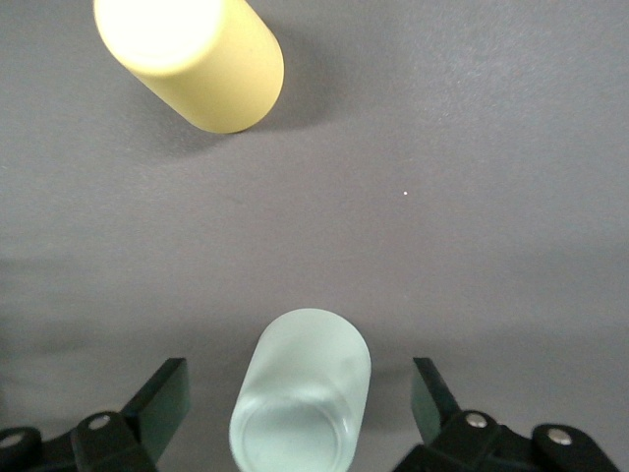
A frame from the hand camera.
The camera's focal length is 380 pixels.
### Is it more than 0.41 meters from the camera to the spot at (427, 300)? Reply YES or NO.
NO.

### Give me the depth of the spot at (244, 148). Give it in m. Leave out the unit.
0.239

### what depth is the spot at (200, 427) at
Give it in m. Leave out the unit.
0.256

